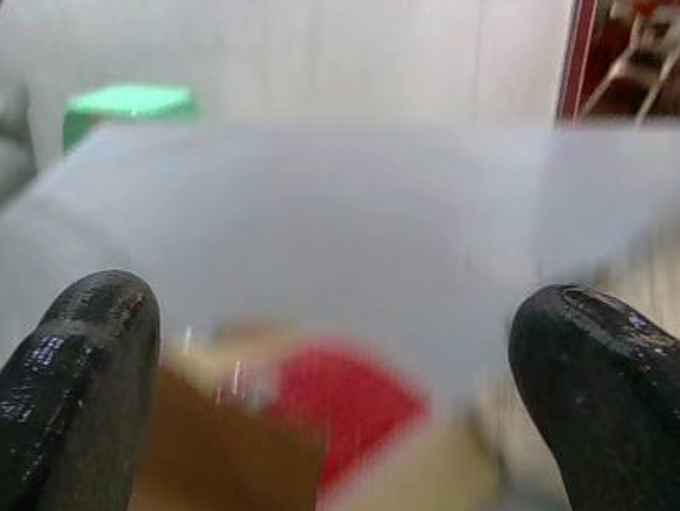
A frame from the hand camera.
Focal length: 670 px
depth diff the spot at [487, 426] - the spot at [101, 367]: 19.4 cm
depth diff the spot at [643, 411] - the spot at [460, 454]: -18.4 cm
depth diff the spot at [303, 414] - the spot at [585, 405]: 18.6 cm
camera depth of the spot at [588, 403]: 8.3 cm
